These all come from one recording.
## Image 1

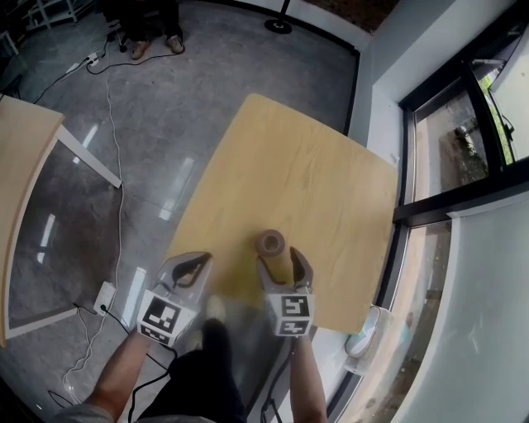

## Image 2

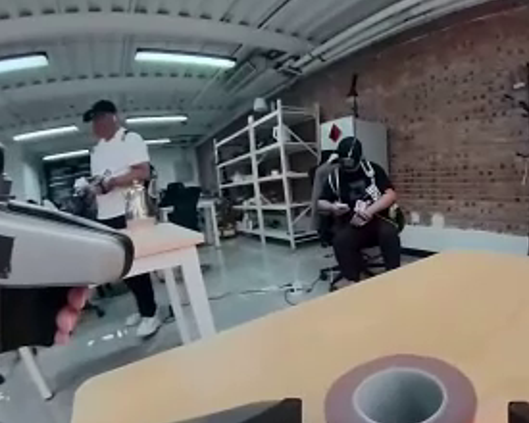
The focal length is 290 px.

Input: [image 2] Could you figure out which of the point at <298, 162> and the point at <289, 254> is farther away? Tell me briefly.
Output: the point at <298, 162>
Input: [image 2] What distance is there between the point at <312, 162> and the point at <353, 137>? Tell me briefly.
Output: Approximately 2.39m.
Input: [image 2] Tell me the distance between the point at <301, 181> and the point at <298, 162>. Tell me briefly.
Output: Best guess: 0.33m.
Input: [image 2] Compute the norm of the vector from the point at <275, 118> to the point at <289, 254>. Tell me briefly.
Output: They're about 1.88m apart.
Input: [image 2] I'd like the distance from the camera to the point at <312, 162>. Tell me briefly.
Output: It's roughly 4.44m from the lens.
